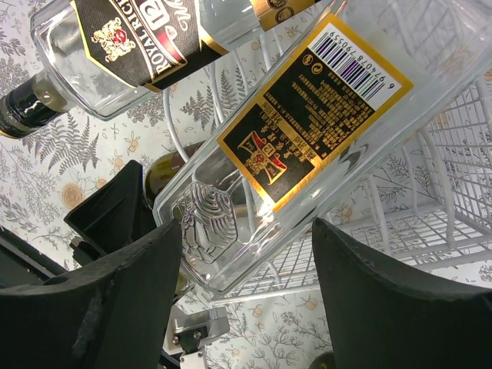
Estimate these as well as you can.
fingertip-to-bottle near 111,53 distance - 4.6 inches
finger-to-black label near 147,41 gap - 4.2 inches
